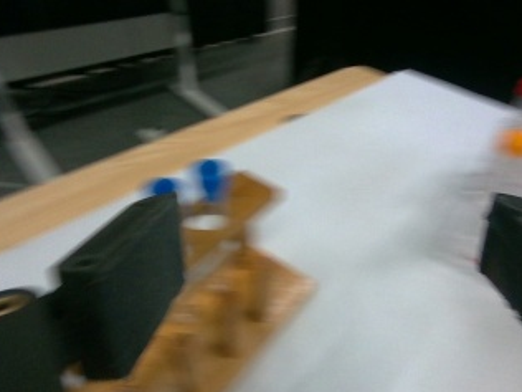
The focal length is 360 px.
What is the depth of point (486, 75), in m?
0.954
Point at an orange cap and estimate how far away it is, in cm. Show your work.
Position in the image: (521, 143)
Opposite edges: (520, 129), (520, 156)
Apparent size = 156 − 129 = 27 px
Actual size ≈ 1.7 cm
Depth = focal length × actual size / apparent size = 360 × 1.7 / 27 = 22.7 cm
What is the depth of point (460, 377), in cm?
23.0
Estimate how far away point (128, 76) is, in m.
1.919
